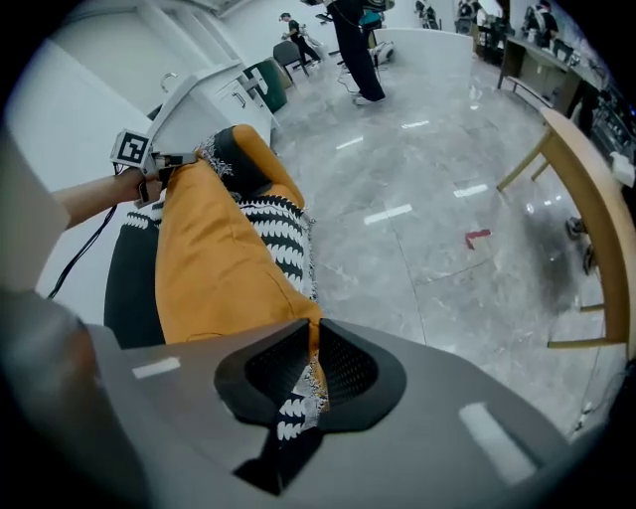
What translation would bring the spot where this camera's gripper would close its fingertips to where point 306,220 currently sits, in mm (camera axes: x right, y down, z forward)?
(-26, -143, 334)

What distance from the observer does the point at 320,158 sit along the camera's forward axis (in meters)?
0.921

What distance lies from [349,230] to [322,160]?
0.551 m

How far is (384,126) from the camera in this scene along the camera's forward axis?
0.840m

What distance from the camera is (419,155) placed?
2.250 feet

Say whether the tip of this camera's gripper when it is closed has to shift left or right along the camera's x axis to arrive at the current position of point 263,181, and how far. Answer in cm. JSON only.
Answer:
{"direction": "left", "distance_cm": 15.0}

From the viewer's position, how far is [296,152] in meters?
1.030

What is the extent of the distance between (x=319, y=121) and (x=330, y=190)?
85.6 centimetres

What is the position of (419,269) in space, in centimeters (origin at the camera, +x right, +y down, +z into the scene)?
(41.7, 7.9, 54.4)

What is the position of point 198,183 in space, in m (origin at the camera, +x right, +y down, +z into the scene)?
(-0.202, -0.114, 0.203)

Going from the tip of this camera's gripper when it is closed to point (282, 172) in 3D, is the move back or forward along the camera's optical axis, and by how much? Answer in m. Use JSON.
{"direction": "forward", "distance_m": 0.324}

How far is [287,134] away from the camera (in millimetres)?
1182

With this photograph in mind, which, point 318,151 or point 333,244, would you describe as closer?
point 333,244

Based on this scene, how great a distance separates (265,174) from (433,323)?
0.783m

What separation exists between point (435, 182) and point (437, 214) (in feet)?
0.635

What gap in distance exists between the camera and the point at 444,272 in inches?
19.80

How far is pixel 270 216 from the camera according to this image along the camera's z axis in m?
0.373

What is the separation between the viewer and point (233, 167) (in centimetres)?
33.6

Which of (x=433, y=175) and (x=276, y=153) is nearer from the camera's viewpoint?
(x=433, y=175)

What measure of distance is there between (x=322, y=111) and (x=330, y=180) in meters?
0.988

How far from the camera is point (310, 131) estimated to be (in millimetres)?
1077

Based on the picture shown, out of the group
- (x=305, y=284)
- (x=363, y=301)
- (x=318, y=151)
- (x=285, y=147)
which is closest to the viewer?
(x=305, y=284)

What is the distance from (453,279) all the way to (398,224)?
333 mm

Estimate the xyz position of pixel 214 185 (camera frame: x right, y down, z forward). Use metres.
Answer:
(-0.174, -0.110, 0.214)

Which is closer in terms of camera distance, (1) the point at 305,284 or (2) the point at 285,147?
(1) the point at 305,284

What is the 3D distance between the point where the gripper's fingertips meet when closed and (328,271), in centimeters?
57.2

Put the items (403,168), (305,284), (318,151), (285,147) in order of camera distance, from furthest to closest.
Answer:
1. (285,147)
2. (318,151)
3. (403,168)
4. (305,284)
